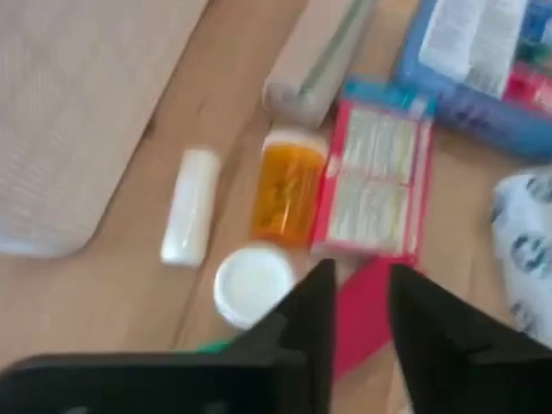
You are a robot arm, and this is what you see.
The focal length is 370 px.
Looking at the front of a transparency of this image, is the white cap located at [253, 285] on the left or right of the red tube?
Left
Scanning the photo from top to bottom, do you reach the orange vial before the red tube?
Yes
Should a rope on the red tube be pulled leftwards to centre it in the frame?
Yes
